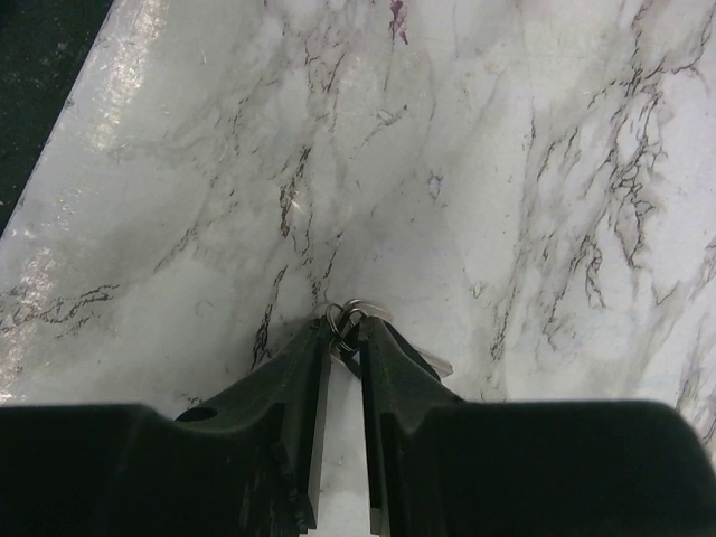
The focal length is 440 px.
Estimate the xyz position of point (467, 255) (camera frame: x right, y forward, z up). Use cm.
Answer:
(4.1, 17.1, 0.6)

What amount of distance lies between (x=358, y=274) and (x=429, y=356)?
44 millimetres

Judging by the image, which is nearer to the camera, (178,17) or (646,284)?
(178,17)

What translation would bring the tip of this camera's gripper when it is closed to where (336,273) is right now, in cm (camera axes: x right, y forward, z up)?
(-0.3, 0.5, 1.9)

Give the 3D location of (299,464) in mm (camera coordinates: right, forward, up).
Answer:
(-13, 92, -41)

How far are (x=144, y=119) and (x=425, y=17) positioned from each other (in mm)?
101

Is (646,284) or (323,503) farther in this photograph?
(646,284)

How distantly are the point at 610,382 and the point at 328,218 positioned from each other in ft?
0.520

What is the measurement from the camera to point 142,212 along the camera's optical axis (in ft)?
0.429

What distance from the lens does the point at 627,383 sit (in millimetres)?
211

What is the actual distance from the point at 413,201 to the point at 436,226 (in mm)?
13

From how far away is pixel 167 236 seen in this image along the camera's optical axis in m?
0.134

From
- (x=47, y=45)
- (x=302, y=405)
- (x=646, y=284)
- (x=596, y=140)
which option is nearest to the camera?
(x=302, y=405)

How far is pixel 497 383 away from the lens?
0.184 m

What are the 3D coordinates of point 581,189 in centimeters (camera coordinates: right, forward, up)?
(9.4, 18.7, 3.5)

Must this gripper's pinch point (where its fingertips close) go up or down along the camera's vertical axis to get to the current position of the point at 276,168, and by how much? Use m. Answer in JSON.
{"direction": "up", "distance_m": 0.053}

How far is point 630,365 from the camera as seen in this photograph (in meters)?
0.210

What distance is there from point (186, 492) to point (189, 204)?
0.106 metres

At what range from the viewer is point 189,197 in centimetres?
13.5

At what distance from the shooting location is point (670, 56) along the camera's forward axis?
0.195m

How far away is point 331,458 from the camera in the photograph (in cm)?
16.2

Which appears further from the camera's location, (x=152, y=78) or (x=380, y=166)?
(x=380, y=166)

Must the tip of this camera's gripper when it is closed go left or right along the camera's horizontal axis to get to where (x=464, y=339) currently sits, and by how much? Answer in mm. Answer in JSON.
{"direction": "right", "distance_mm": 47}

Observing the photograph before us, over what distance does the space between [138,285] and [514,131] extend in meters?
0.146

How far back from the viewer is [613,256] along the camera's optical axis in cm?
19.8

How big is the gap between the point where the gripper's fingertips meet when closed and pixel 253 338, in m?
0.031

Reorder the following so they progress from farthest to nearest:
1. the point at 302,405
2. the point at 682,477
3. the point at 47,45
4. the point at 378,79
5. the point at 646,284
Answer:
the point at 646,284, the point at 378,79, the point at 47,45, the point at 302,405, the point at 682,477
